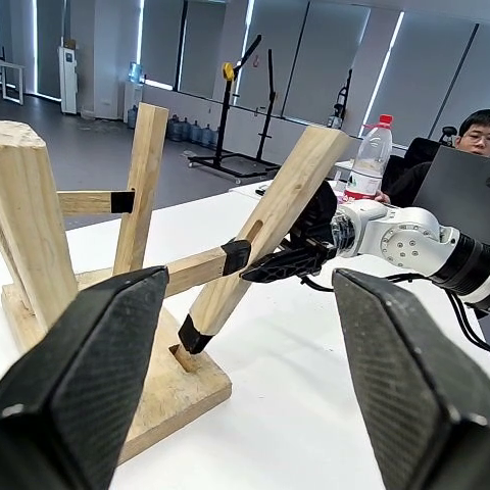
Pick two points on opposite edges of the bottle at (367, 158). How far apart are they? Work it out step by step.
Real span ≈ 8.1 cm
Edge pixels: (357, 155), (385, 164)
Span in the image = √((385 - 357)² + (164 - 155)²) = 29 px
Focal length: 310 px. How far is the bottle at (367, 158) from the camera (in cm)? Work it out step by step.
Depth = focal length × real span / span in the image = 310 × 8.1 / 29 = 86.6 cm
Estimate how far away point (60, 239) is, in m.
0.152
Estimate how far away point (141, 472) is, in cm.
23.8
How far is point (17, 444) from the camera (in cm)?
4.7
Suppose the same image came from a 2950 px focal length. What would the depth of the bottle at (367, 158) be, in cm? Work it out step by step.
Depth = focal length × real span / span in the image = 2950 × 8.1 / 29 = 824.0 cm
